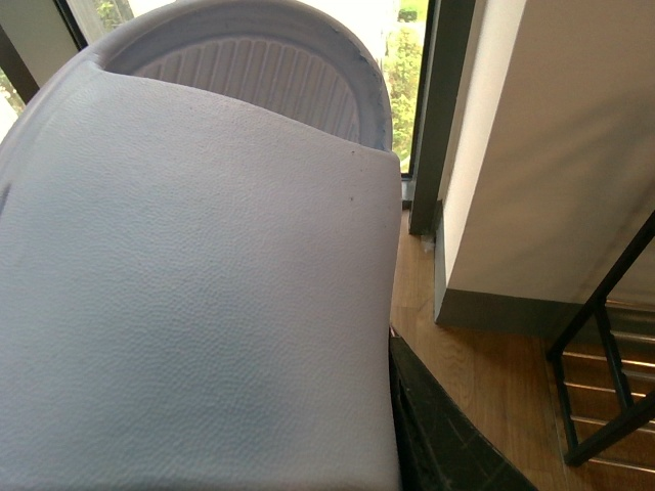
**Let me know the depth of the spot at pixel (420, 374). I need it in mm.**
That's 74 millimetres.

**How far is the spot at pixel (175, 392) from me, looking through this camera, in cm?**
About 6 centimetres.

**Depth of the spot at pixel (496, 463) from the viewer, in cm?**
6 centimetres from the camera.

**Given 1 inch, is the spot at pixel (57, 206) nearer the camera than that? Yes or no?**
no

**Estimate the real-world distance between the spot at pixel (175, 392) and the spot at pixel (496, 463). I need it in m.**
It's about 0.05 metres.

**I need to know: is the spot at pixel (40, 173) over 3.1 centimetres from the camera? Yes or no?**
yes

